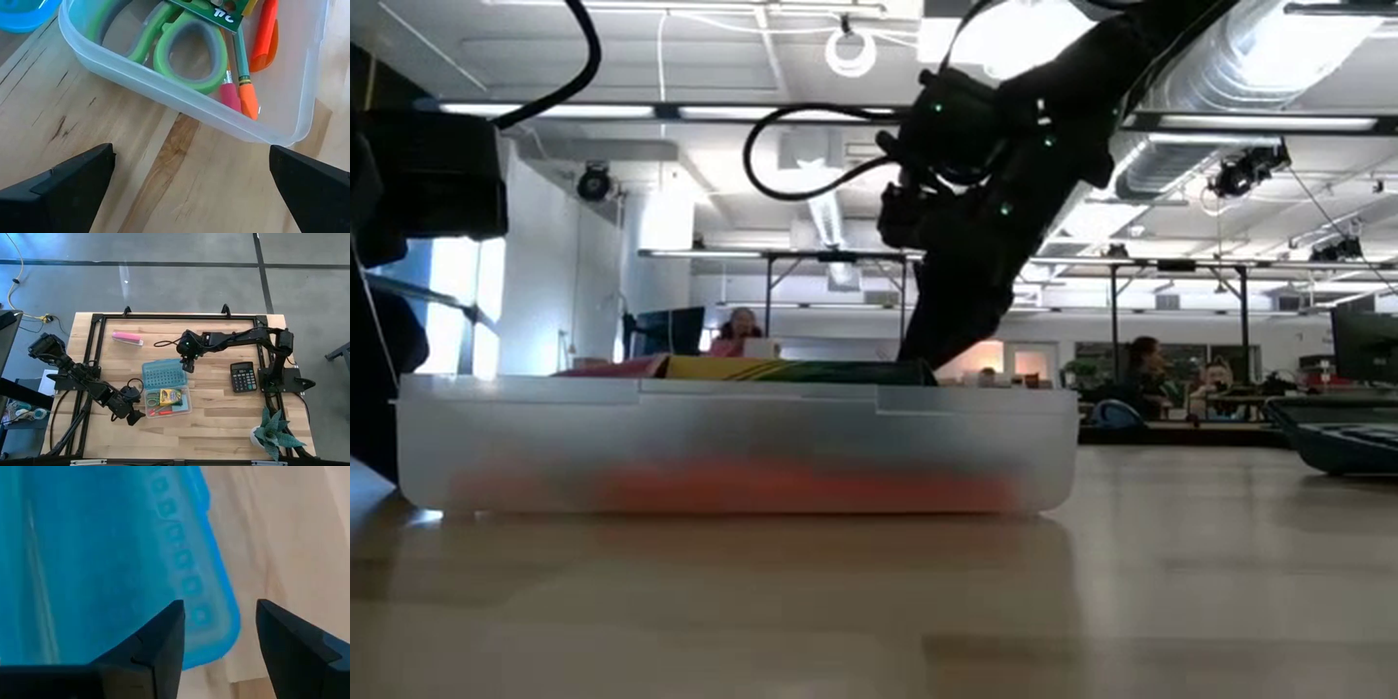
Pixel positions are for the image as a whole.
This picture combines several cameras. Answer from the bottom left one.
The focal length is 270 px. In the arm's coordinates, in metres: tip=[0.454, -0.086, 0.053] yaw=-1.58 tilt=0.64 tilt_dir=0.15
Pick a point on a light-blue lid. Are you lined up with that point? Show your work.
Light-blue lid: at (98, 532)
Where the gripper would land, going straight down: (225, 619)
Offset right in the picture ~ -0.086 m
Offset up in the picture ~ 0.058 m
Picture right, in the arm's axes = (cos(yaw), sin(yaw)) = (cos(-1.58), sin(-1.58)) = (-0.009, -1.000)
Picture up, in the arm's axes = (-sin(yaw), cos(yaw)) = (1.000, -0.009)
Move = offset right * picture right + offset up * picture up = -0.086 * (-0.009, -1.000) + 0.058 * (1.000, -0.009) = (0.059, 0.085) m
Goal = tip + move = (0.454, -0.086) + (0.059, 0.085) = (0.513, -0.001) m
Length of the move = sqrt(0.059**2 + 0.085**2) = 0.103 m
Lined up (within 0.02 m)? 0.103 >= 0.02, so no
